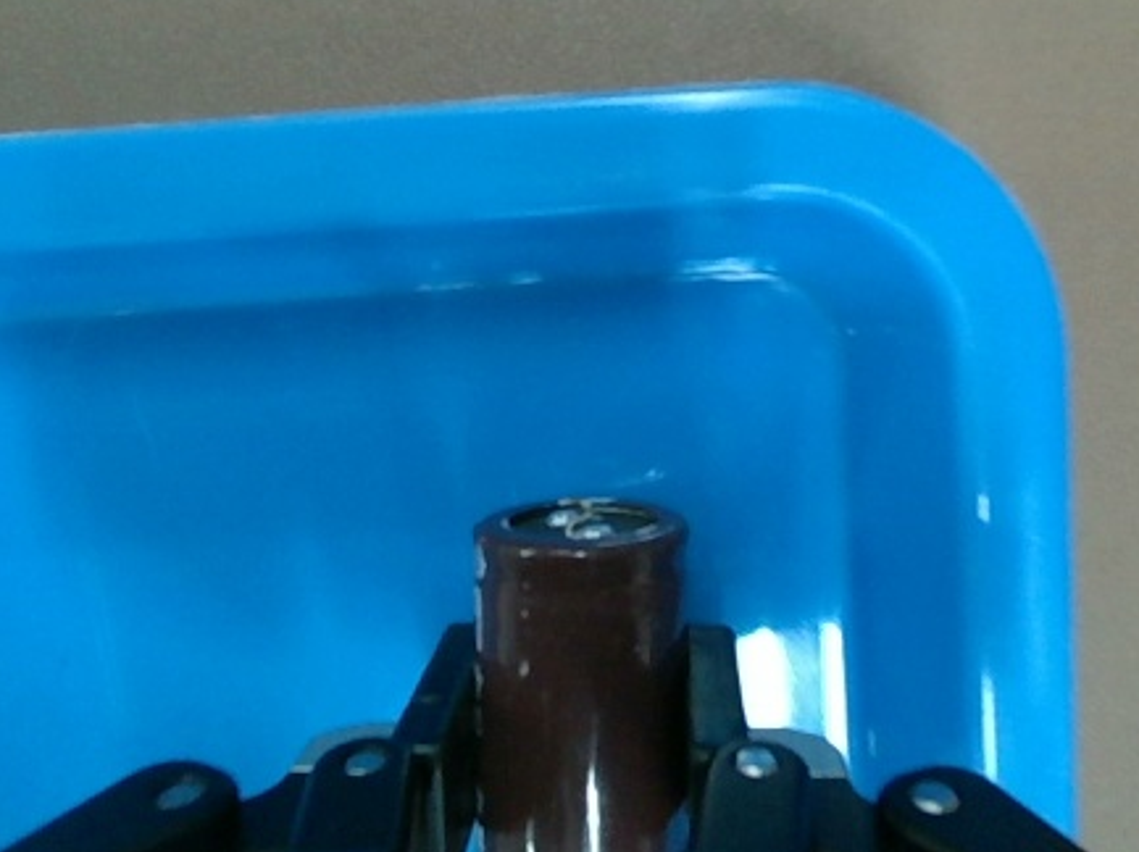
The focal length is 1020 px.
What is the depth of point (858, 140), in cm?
12.3
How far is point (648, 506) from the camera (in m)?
0.153
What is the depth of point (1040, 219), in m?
0.156
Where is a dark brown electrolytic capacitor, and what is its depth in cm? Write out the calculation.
Location: (580, 574)
Edges: (480, 727), (679, 727)
Apparent size = 679 - 480 = 199 px
Actual size ≈ 2.6 cm
Distance = focal length · actual size / apparent size = 1020 · 2.6 / 199 = 13.3 cm
